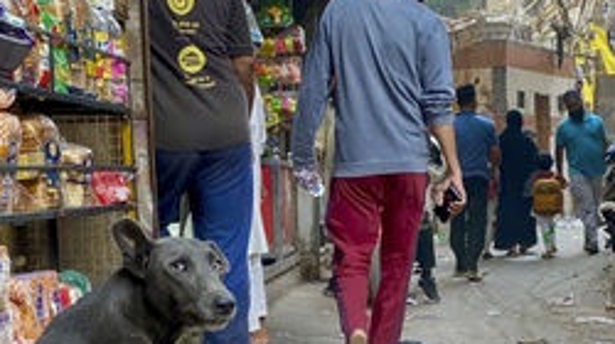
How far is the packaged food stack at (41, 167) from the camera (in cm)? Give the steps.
Endpoints: (37, 114), (30, 208)
Physical size ≈ 33.3 cm
Size in pixels = √((37 − 30)² + (208 − 114)²) = 94 px
Focal length ≈ 950 px
Depth = focal length × physical size / size in pixels = 950 × 33.3 / 94 = 336.5 cm
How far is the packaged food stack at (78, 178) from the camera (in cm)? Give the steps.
Endpoints: (77, 143), (76, 207)
Physical size ≈ 24.5 cm
Size in pixels = √((77 − 76)² + (207 − 143)²) = 64 px
Depth = focal length × physical size / size in pixels = 950 × 24.5 / 64 = 363.7 cm
